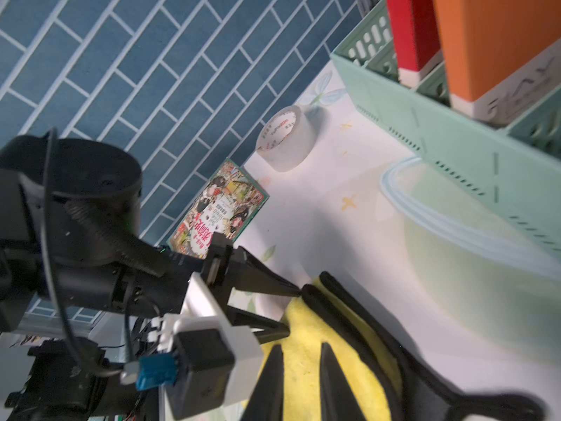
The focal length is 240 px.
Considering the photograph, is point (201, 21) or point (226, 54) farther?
point (226, 54)

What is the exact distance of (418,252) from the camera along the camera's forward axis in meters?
0.214

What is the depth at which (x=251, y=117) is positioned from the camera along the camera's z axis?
548 mm

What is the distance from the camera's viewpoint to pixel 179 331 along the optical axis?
0.132 m

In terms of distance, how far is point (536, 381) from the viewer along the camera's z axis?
0.135 metres

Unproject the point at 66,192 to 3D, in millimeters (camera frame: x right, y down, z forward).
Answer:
(-112, -9, 132)

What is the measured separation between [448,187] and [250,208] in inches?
11.63

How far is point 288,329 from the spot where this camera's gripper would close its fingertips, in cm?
16.3

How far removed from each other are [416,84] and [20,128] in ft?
1.904

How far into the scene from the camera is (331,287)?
235 millimetres

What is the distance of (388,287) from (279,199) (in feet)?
0.709

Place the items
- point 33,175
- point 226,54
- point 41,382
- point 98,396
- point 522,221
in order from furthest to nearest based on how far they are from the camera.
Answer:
point 226,54
point 98,396
point 41,382
point 522,221
point 33,175

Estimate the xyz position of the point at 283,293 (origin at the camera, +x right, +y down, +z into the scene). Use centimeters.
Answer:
(0.4, 7.7, 23.3)

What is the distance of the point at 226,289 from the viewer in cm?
19.4

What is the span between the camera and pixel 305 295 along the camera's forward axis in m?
0.244

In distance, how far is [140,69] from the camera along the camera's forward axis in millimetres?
435

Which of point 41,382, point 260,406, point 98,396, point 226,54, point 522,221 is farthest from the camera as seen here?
point 226,54

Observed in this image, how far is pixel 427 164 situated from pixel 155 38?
466 mm

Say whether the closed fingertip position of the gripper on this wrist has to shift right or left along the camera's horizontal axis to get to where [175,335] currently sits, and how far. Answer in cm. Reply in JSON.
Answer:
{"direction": "left", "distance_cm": 6.4}

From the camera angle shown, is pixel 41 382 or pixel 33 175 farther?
pixel 41 382

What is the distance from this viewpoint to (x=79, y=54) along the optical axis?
0.399 meters

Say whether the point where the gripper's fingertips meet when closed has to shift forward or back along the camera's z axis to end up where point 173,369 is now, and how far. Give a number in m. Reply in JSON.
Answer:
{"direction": "forward", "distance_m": 0.026}

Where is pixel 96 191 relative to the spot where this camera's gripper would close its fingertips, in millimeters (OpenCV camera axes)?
(-109, -63, 45)

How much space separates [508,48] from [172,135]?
1.702 ft

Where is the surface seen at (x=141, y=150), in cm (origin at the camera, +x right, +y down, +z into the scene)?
(-27.8, -11.2, 49.8)

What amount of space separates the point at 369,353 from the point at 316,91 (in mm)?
429
